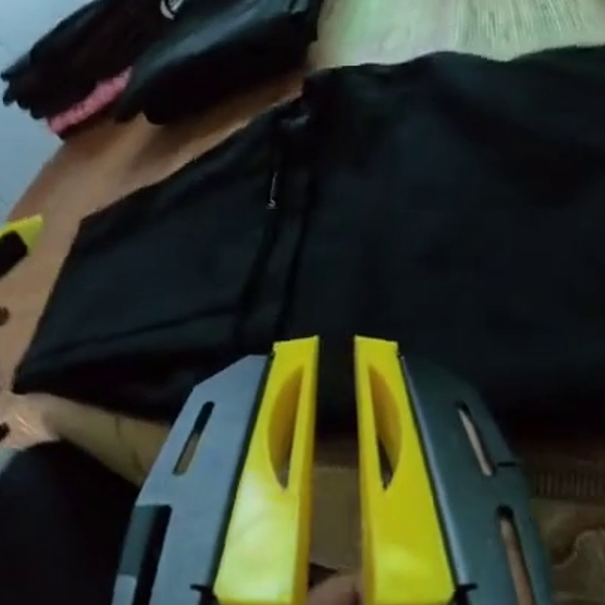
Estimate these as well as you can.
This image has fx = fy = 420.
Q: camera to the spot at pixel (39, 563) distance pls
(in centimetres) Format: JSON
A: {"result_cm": 25.5}
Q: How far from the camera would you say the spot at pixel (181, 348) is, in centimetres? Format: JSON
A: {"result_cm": 27.0}
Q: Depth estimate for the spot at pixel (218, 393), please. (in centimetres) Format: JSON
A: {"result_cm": 9.8}
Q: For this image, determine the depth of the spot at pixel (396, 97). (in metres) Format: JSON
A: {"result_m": 0.289}
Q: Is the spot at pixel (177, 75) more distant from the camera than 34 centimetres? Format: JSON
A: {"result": true}
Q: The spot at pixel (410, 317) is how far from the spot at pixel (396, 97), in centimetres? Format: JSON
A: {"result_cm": 18.5}
